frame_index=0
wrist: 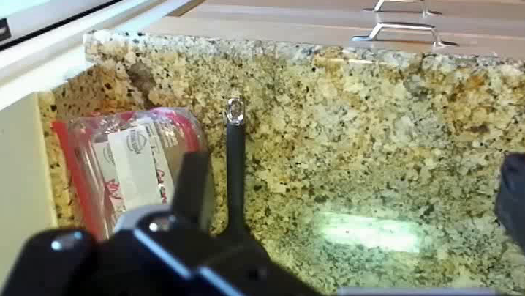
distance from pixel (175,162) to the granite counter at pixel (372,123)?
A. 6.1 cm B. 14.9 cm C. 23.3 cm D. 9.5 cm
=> C.
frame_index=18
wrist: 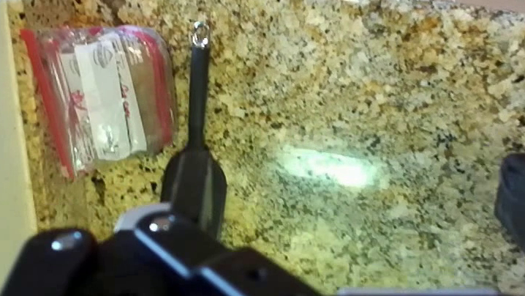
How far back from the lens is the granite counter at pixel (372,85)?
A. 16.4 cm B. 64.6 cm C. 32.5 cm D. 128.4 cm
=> B.
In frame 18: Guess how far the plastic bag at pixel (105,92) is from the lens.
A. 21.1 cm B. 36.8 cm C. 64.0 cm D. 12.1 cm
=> C.
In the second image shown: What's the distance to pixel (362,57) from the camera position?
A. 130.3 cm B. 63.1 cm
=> B.
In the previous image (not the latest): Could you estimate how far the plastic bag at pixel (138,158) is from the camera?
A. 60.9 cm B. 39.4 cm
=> A.
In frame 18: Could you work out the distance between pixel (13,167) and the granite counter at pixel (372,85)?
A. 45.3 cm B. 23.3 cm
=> A.
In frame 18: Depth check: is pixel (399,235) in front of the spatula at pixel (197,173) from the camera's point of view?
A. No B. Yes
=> A.
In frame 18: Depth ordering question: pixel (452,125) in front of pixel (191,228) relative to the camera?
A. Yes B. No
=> B.
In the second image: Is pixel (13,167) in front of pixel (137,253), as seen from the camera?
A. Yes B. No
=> B.
